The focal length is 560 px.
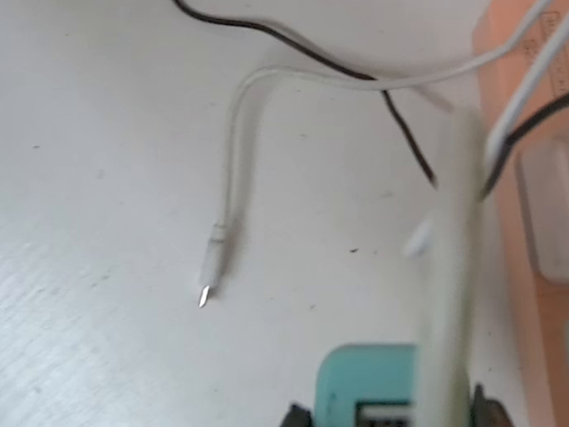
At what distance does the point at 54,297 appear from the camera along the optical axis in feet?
0.757

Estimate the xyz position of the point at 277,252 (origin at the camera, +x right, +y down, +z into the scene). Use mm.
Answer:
(0, 12, 222)

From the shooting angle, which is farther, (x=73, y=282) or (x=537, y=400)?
(x=73, y=282)

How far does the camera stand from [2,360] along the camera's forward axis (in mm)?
231

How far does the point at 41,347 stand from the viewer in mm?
230

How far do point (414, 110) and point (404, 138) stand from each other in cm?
1.2

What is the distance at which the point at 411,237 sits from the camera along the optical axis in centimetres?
21.4

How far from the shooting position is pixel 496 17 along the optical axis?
7.54 inches

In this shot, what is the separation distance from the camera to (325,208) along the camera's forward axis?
0.220m

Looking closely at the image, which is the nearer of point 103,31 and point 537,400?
point 537,400

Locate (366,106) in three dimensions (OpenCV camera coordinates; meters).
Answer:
(0.035, -0.041, 0.221)

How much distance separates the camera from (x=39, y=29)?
0.239m

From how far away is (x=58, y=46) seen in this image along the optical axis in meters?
0.238

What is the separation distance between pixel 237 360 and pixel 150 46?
0.394 ft

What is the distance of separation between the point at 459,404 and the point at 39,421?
179 mm

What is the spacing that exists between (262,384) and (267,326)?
19mm

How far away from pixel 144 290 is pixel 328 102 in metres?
0.096

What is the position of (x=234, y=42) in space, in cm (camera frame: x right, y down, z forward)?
(-1.9, -6.6, 22.9)

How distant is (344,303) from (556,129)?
0.099 metres

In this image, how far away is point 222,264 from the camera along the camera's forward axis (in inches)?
8.82
